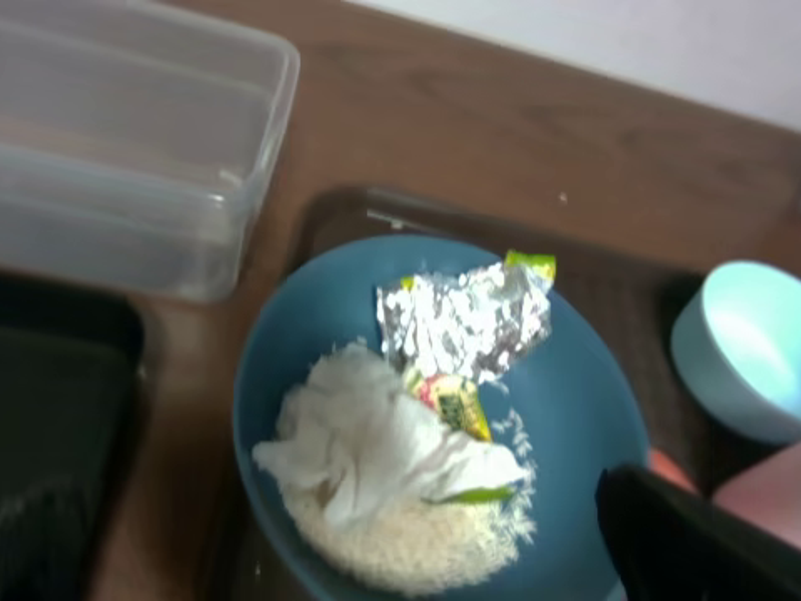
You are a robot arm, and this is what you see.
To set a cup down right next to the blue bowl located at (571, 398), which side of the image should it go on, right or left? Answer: right
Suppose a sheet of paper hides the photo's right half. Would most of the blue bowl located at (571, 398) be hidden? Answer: yes
